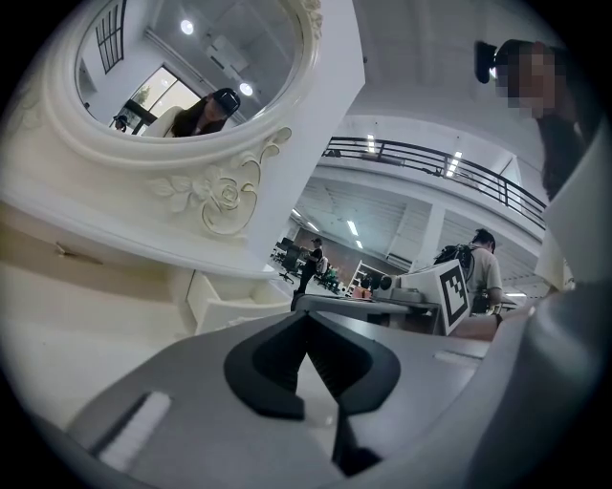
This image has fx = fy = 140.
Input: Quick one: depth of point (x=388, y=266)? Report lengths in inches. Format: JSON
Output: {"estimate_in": 165.2}
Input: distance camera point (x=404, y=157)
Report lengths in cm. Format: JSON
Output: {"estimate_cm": 231.0}
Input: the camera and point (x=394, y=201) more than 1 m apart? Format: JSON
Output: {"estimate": true}
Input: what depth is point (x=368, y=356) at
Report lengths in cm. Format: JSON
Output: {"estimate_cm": 5.2}
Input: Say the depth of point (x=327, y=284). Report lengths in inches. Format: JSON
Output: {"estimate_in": 203.0}
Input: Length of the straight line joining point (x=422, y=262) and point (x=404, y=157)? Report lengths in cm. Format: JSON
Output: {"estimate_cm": 215.2}
